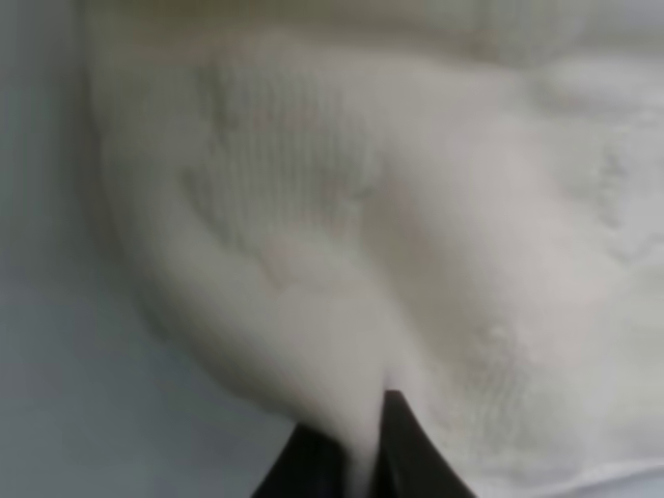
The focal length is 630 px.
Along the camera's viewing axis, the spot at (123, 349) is 13.1 centimetres out.
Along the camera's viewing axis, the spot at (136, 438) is 13.8 centimetres out.
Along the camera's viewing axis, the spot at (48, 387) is 13.0 centimetres out.
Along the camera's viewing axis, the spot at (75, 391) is 13.1 centimetres out.
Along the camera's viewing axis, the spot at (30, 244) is 12.0 centimetres out.
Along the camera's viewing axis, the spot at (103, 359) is 13.1 centimetres out.
